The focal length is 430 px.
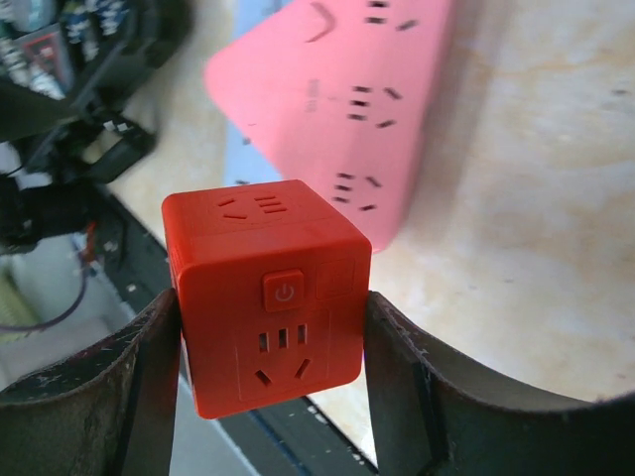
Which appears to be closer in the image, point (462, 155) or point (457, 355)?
point (457, 355)

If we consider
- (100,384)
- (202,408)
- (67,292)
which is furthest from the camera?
(67,292)

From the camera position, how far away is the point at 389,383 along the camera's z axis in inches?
4.07

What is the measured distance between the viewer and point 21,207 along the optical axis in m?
0.432

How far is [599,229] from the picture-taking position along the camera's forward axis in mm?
186

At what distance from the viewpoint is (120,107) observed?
1.246ft

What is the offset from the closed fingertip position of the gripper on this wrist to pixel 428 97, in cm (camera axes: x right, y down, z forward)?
(6.3, -8.4, 4.6)

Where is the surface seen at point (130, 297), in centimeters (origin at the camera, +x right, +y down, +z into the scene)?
(-21.8, 6.9, 48.6)

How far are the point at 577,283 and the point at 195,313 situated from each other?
16.8 centimetres

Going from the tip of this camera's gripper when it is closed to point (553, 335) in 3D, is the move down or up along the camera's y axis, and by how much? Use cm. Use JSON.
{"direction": "down", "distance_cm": 2.4}

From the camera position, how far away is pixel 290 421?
1.141 ft

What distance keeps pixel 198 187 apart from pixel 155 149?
7.2 centimetres

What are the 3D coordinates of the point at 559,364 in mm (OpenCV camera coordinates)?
(114, 60, 208)

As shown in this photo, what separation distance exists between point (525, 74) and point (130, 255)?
0.419m

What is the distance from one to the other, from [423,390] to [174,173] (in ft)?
1.154

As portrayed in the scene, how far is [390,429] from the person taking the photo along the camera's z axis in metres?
0.102

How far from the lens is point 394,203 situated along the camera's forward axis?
212mm

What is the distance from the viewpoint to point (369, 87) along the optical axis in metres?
0.198

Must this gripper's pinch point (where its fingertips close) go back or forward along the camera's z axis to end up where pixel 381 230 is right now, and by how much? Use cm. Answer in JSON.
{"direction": "forward", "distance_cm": 7.1}

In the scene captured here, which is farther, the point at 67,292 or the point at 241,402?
the point at 67,292

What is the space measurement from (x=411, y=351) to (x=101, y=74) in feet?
1.077

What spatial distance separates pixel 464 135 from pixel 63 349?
521 millimetres

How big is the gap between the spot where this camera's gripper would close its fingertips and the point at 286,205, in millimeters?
33

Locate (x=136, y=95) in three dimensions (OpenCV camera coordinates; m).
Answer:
(-0.172, -0.136, 0.397)

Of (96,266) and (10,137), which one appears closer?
(10,137)

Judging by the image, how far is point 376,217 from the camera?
0.218 meters

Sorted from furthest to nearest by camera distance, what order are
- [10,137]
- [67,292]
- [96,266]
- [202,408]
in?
1. [67,292]
2. [96,266]
3. [10,137]
4. [202,408]
